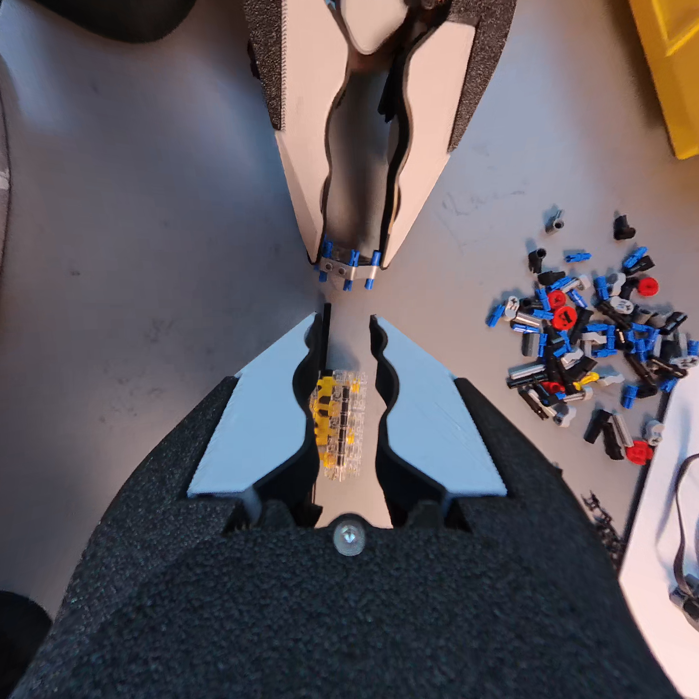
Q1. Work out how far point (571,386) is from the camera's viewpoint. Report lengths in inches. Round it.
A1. About 8 inches.

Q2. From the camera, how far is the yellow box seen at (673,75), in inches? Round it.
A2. About 7 inches.

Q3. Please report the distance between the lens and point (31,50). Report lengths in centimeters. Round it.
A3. About 19 centimeters.

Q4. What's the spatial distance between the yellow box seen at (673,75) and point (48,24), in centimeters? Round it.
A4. About 40 centimeters.

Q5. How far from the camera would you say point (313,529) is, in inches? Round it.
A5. About 2 inches.

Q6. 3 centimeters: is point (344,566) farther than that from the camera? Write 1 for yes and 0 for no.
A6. 1

